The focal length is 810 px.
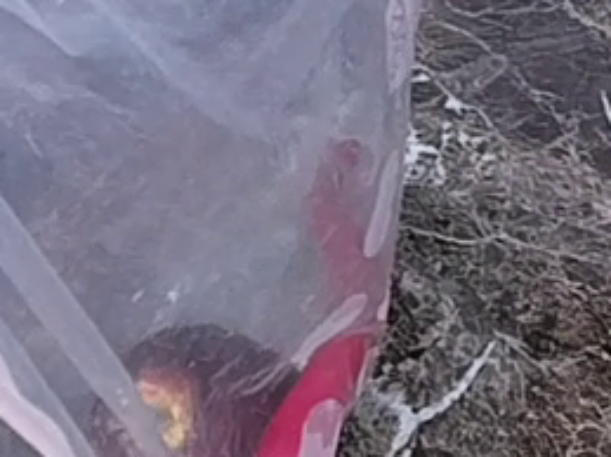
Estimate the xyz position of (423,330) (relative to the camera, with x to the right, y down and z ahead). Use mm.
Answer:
(48, 42, 325)

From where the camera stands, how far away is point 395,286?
1.105 ft

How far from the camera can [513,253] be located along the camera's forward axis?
0.325 m

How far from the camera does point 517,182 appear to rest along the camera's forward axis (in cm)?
33.8

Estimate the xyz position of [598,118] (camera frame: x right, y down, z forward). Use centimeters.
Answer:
(12.8, -4.9, 33.8)

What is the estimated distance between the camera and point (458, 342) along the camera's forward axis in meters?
0.317

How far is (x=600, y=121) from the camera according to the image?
1.104ft

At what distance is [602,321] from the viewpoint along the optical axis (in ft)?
0.990

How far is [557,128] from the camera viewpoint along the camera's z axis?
342 millimetres

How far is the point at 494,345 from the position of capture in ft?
1.024

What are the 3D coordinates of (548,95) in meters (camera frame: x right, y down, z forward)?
(0.109, -0.060, 0.350)

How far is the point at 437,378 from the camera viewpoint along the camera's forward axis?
31.4 centimetres
